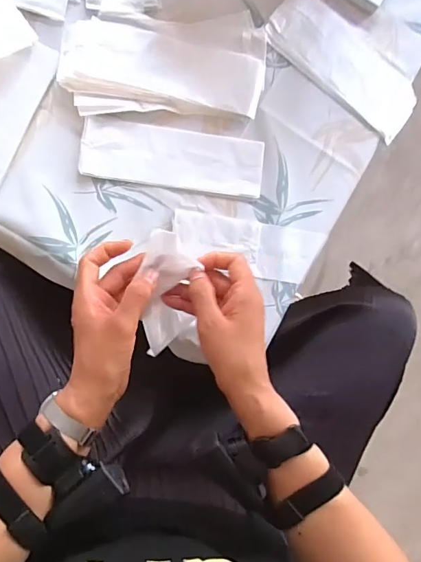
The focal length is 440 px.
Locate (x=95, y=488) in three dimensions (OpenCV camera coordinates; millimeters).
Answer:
(-97, 175, 355)

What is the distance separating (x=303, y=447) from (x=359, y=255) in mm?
909

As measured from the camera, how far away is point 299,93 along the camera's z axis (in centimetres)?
67.5

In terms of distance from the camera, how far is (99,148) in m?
0.610

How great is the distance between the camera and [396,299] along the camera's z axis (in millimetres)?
646

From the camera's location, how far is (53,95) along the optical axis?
60.2 cm

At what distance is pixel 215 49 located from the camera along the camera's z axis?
0.639 metres

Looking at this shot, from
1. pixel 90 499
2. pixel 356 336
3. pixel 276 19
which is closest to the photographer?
pixel 90 499

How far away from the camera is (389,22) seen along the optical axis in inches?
27.90

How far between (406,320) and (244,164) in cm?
31.9

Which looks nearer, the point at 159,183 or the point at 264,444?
the point at 264,444

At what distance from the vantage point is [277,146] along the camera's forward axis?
0.658 meters

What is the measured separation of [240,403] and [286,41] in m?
0.553

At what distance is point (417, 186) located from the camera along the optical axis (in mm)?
1206

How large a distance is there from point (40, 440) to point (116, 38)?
21.04 inches

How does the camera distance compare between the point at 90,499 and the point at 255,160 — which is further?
the point at 255,160

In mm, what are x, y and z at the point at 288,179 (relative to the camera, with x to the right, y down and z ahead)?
(113, -148, 654)

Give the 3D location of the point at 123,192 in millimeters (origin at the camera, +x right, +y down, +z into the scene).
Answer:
(-124, -125, 619)

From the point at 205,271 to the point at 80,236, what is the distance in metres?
0.257

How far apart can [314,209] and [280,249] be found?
0.078m

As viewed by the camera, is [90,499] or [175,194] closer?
[90,499]

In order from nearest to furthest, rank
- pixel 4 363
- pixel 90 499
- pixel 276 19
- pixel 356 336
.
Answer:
1. pixel 90 499
2. pixel 4 363
3. pixel 356 336
4. pixel 276 19

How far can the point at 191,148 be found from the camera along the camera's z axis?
2.099ft
